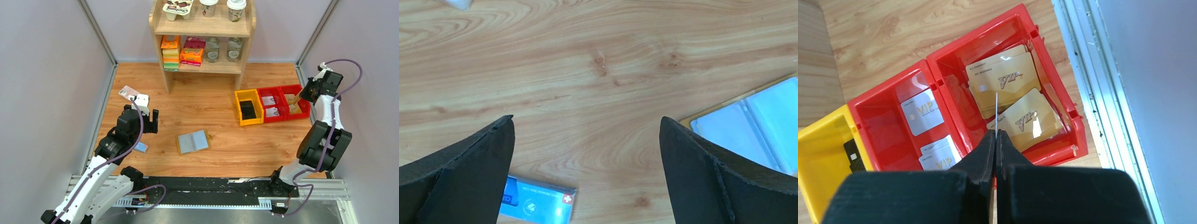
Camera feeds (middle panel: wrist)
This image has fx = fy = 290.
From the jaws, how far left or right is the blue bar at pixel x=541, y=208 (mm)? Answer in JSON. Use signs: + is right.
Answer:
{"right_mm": -48}
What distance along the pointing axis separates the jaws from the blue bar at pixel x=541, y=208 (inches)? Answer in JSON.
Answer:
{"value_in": 0.4}
